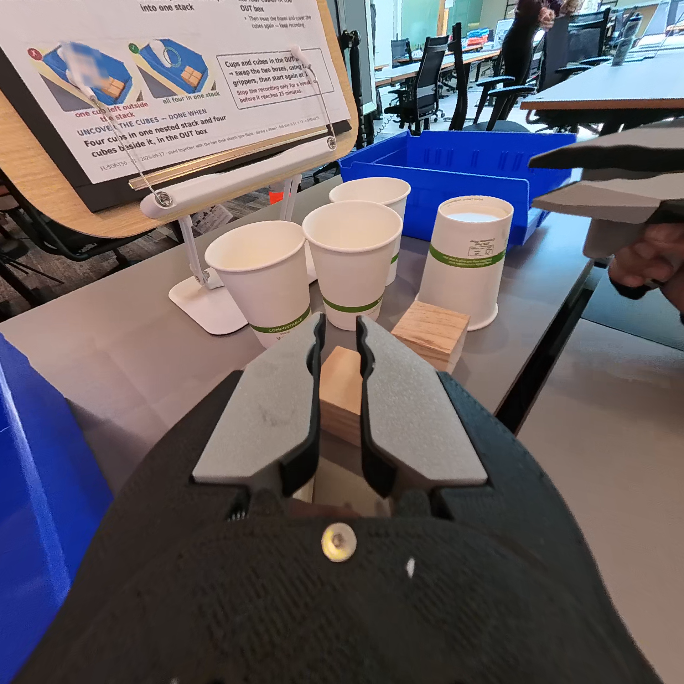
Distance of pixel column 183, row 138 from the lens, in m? about 0.249 m
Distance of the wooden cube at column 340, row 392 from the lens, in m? about 0.204 m
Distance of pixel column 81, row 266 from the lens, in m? about 2.297 m
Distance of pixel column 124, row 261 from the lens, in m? about 1.777 m
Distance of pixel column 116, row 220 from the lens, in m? about 0.232 m
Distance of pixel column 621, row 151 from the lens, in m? about 0.199 m
